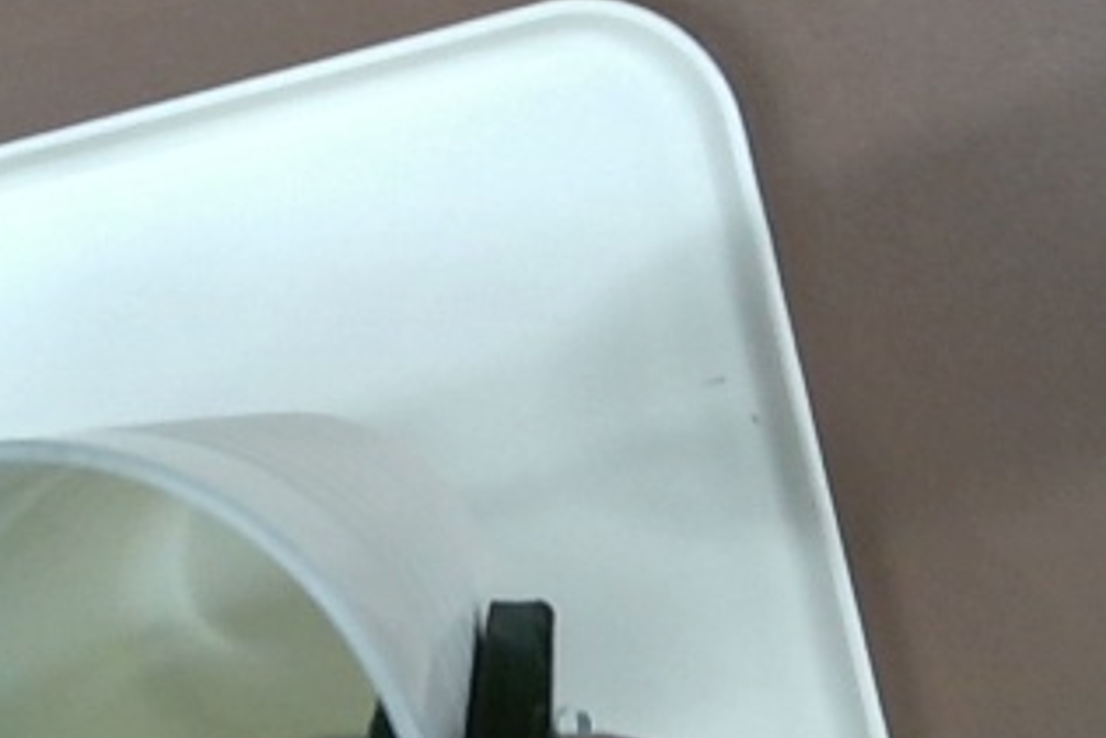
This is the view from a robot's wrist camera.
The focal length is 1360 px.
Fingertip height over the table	12.7 centimetres
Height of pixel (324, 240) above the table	0.0 centimetres
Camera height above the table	28.5 centimetres
